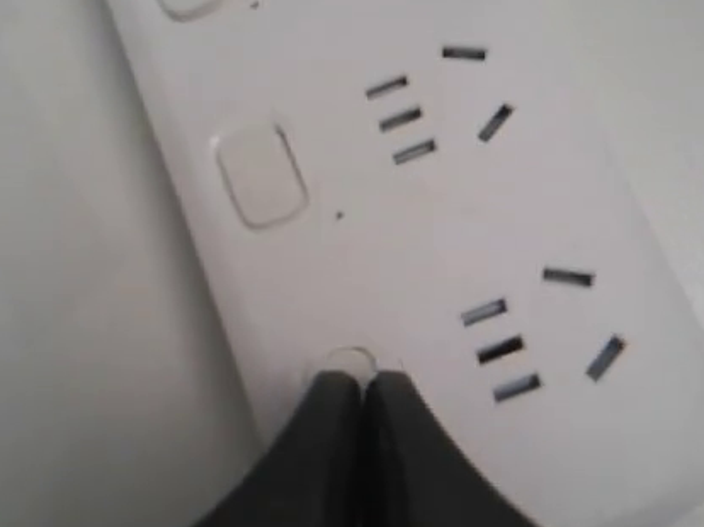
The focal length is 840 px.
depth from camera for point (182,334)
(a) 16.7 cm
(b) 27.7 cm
a
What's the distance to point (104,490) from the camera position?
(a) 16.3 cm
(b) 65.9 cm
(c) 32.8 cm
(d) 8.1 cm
a
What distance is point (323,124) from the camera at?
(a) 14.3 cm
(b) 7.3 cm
a
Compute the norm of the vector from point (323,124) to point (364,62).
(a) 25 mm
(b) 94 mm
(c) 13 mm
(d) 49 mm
c
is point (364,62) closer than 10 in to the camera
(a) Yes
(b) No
a
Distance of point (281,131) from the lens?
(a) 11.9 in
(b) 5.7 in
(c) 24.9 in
b
